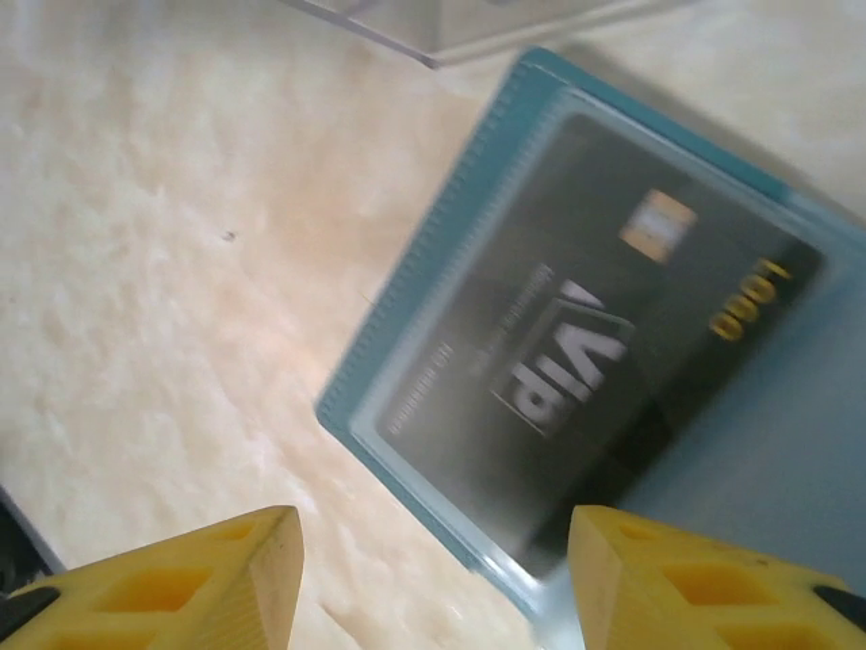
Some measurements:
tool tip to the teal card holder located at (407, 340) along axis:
4.5 centimeters
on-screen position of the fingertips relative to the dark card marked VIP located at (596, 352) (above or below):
Below
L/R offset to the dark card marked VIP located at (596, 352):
Right by 3.2 centimeters
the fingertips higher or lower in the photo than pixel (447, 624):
Higher
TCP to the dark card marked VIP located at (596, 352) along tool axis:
2.4 centimeters
